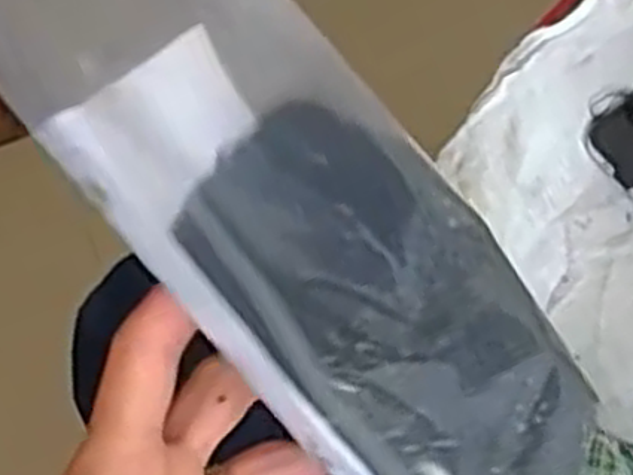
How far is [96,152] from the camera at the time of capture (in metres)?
0.237

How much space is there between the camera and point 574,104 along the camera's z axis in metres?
0.631

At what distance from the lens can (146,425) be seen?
28.7 centimetres

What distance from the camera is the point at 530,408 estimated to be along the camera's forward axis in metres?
0.269

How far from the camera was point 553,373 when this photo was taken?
0.277 m
